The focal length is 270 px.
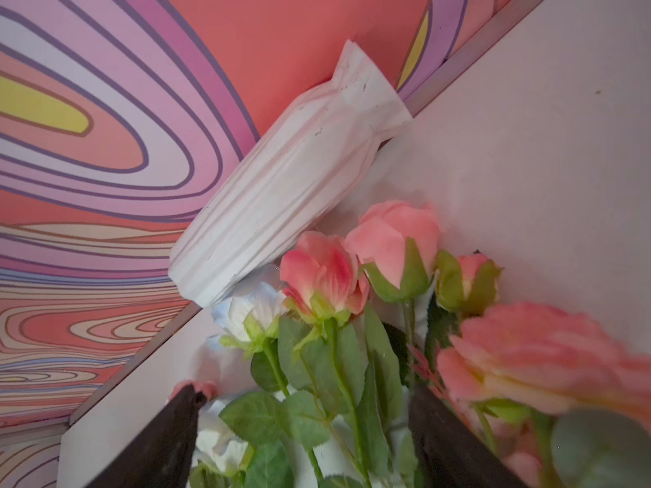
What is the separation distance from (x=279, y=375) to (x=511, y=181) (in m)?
0.208

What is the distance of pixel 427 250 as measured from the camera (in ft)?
0.563

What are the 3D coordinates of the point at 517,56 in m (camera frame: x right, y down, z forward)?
(0.131, -0.120, 0.200)

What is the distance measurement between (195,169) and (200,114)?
0.170 ft

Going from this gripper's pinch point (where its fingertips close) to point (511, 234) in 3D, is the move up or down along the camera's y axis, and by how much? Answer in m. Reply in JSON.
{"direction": "up", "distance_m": 0.056}

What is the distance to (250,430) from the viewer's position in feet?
0.623

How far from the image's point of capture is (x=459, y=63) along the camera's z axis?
9.01 inches

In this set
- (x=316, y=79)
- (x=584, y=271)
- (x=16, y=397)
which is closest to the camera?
(x=584, y=271)

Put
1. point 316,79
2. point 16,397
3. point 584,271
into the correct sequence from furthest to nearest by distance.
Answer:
point 16,397 → point 316,79 → point 584,271

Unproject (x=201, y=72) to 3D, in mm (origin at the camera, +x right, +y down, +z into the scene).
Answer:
(-87, -111, 183)

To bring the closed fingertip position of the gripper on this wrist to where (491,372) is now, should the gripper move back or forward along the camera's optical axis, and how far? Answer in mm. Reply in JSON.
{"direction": "forward", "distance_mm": 24}

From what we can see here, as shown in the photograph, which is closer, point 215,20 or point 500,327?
point 500,327

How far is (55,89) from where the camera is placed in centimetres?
15.9

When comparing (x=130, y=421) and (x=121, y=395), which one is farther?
(x=121, y=395)

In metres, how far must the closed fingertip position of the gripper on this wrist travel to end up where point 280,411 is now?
0.113

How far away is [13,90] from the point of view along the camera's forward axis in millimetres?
152

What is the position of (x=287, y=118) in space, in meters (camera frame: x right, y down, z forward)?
(-0.029, -0.085, 0.197)

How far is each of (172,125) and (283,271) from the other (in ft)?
0.451

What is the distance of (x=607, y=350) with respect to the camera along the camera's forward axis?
0.347 ft

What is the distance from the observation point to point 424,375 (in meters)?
0.164

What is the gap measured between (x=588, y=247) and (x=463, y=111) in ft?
0.379

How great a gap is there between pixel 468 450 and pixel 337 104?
0.597 ft

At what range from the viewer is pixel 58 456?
56.5 centimetres

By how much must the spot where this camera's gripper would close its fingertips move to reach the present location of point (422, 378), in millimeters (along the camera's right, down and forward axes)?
(64, 23, 70)

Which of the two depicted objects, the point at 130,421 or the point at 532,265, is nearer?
the point at 532,265

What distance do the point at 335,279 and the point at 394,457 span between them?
10.4 cm

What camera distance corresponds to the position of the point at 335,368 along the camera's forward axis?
180 mm
